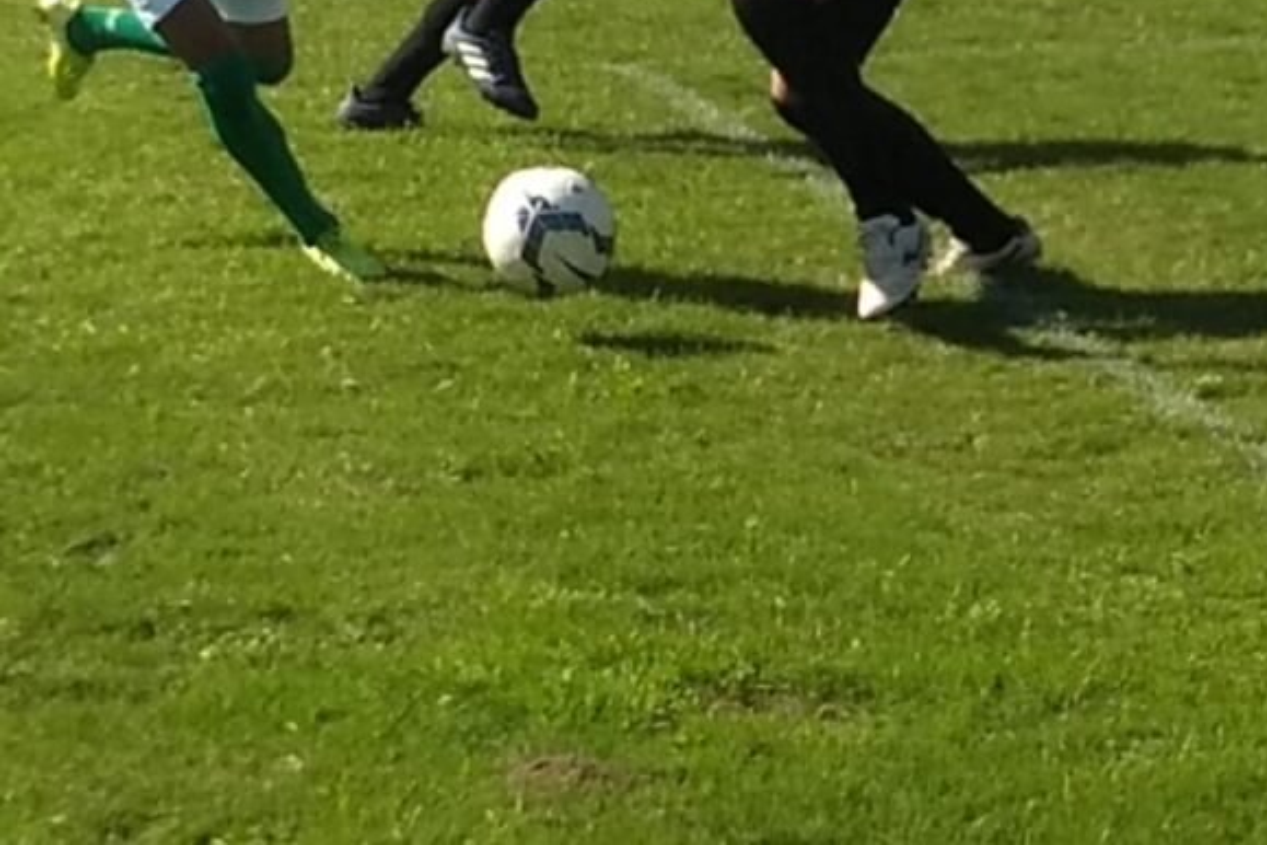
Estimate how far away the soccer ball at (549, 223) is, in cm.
806.2
